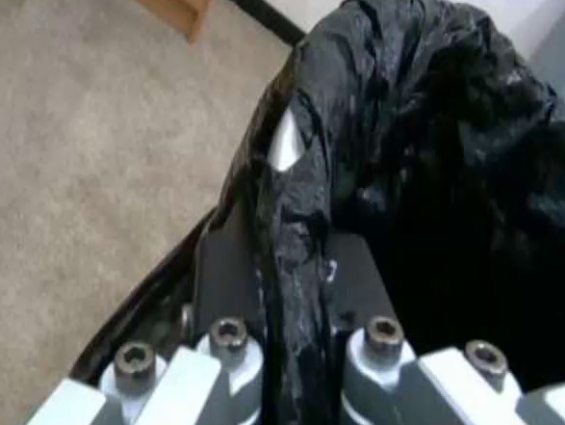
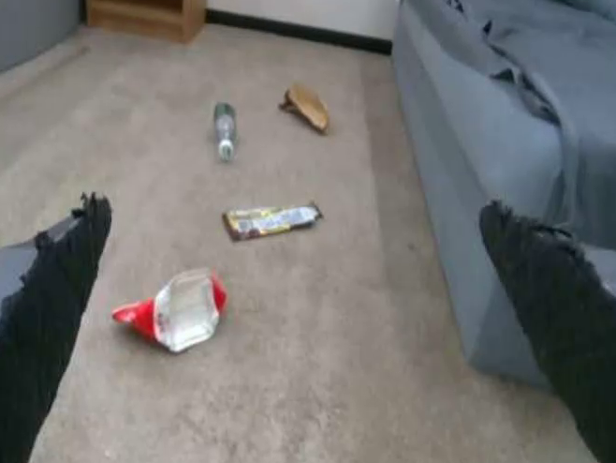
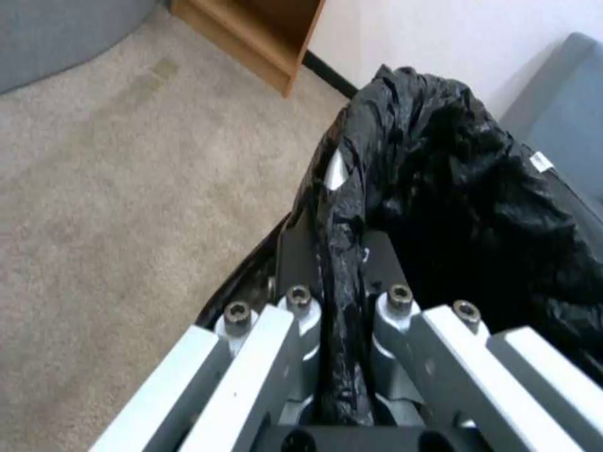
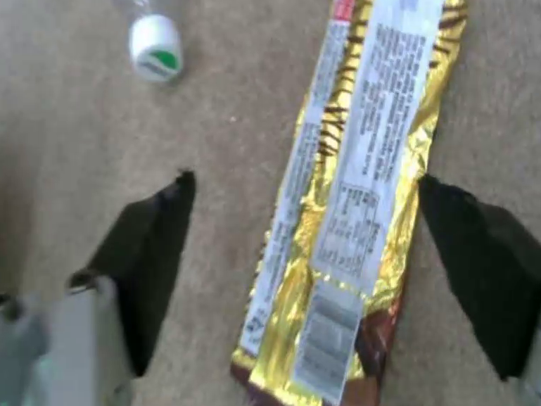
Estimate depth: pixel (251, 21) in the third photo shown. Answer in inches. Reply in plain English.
The depth is 39.2 in.

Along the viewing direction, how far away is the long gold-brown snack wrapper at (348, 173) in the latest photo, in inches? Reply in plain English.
It's about 6.8 in away.

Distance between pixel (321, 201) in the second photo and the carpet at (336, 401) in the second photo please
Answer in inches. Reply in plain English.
Looks like 17.4 in.

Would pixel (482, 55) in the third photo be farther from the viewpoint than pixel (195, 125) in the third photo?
Yes.

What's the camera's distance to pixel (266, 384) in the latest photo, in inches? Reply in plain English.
About 6.8 in from the camera.

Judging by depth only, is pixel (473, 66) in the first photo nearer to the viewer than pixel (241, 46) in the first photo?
Yes.

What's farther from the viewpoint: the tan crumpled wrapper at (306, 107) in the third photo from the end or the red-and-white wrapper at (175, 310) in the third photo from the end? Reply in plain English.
Probably the tan crumpled wrapper.

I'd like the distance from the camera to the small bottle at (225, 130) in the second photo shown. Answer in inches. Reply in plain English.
Close to 42.7 in.

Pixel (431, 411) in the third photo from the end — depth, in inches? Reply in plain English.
Depth: 25.3 in.

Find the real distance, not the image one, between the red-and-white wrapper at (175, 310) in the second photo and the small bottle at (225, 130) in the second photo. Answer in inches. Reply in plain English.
roughly 20.9 in

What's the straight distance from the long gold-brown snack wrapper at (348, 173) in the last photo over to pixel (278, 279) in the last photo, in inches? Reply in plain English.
Approximately 2.2 in.

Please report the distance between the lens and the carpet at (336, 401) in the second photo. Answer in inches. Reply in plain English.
Close to 24.6 in.

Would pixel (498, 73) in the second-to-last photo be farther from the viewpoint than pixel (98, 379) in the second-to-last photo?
Yes.

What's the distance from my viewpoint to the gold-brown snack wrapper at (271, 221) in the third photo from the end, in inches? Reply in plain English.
Roughly 35.4 in.

